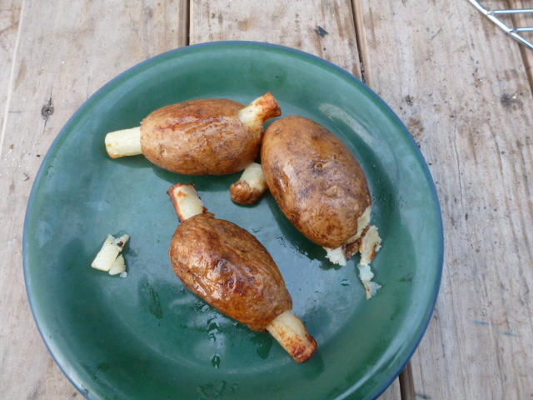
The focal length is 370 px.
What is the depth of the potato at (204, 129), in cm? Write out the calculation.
Opposite edges: (106, 133), (278, 116)
Physical size ~ 11.3 cm
Apparent size = sqrt((278 - 106)**2 + (133 - 116)**2) = 173 px
Distance from the camera = focal length * physical size / apparent size = 370 * 11.3 / 173 = 24.2 cm
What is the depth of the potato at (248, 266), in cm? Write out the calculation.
Opposite edges: (172, 186), (308, 359)
Physical size ~ 13.2 cm
Apparent size = sqrt((308 - 172)**2 + (359 - 186)**2) = 220 px
Distance from the camera = focal length * physical size / apparent size = 370 * 13.2 / 220 = 22.2 cm
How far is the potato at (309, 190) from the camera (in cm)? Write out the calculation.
Opposite edges: (280, 118), (353, 240)
Physical size ~ 9.1 cm
Apparent size = sqrt((353 - 280)**2 + (240 - 118)**2) = 142 px
Distance from the camera = focal length * physical size / apparent size = 370 * 9.1 / 142 = 23.7 cm
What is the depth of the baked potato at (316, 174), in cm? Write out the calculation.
Opposite edges: (279, 118), (352, 241)
Physical size ~ 9.1 cm
Apparent size = sqrt((352 - 279)**2 + (241 - 118)**2) = 143 px
Distance from the camera = focal length * physical size / apparent size = 370 * 9.1 / 143 = 23.5 cm
